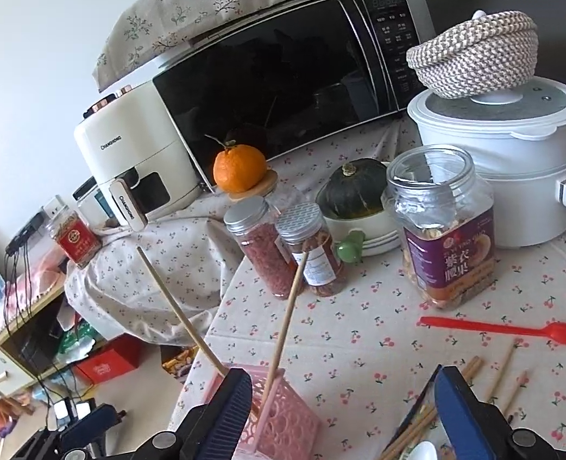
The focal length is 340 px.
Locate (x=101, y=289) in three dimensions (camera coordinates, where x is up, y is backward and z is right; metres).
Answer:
(-0.120, -0.716, -0.444)

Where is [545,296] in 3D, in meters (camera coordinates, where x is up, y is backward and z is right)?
(-0.065, -0.283, 0.290)

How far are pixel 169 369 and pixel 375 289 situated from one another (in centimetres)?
59.5

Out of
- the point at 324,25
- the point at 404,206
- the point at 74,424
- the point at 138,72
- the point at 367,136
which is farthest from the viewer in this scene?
the point at 138,72

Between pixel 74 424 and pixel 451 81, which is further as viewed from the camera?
pixel 451 81

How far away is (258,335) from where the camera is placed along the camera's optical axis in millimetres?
440

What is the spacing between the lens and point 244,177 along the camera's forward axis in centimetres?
48.9

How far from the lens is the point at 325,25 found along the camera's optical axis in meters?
0.478

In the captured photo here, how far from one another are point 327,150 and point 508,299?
1.414 feet

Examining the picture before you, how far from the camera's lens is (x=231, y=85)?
1.730ft

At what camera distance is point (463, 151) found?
292 millimetres

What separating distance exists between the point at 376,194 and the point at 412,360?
22.2 cm

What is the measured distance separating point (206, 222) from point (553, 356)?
0.611 meters

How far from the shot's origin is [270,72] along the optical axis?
521 mm

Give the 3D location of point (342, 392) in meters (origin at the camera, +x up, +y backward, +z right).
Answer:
(-0.171, -0.320, 0.059)

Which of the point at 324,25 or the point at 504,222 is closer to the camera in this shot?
the point at 504,222

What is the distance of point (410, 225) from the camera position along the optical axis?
0.301 meters

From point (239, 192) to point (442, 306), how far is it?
0.331m

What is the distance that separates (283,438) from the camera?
246 millimetres

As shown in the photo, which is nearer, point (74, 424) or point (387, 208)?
point (74, 424)

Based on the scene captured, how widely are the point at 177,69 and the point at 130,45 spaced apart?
9.8cm

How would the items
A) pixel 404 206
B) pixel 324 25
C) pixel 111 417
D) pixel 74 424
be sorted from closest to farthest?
pixel 74 424, pixel 111 417, pixel 404 206, pixel 324 25

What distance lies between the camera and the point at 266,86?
0.534m
